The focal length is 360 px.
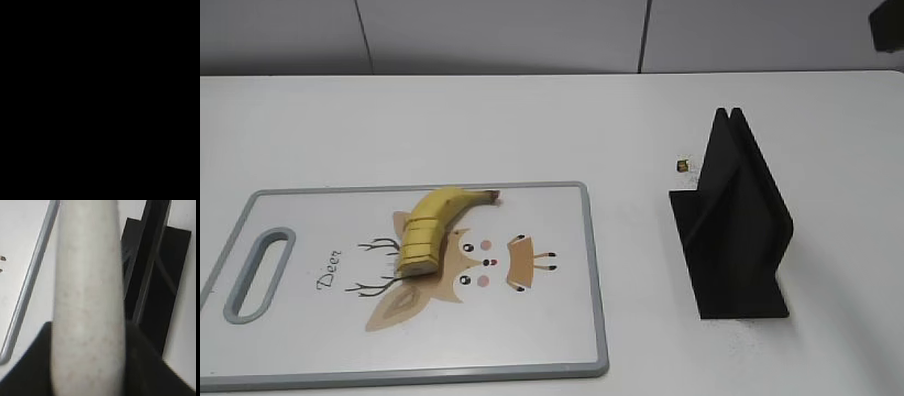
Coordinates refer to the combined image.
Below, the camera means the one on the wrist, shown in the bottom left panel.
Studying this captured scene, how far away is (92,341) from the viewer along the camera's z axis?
9.3cm

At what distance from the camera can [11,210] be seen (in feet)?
1.50

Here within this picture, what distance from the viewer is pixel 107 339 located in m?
0.10

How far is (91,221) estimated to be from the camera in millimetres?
101

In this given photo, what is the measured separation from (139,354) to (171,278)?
0.33m

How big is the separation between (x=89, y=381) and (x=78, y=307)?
0.061 ft

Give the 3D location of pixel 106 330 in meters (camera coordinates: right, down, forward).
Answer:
(0.002, 0.008, 0.095)

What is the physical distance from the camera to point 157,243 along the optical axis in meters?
0.30

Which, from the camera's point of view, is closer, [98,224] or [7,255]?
[98,224]

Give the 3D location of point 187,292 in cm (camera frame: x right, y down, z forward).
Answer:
(10.2, -0.6, 41.8)

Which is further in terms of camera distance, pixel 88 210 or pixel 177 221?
pixel 177 221

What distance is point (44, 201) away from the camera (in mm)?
454

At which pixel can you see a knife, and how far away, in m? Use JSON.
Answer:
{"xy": [86, 244], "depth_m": 0.099}

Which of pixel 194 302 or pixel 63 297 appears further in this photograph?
pixel 194 302

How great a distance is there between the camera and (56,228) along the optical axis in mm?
454

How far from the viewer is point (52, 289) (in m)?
0.44

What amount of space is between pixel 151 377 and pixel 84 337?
19 millimetres

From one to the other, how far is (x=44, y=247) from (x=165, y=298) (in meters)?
0.16
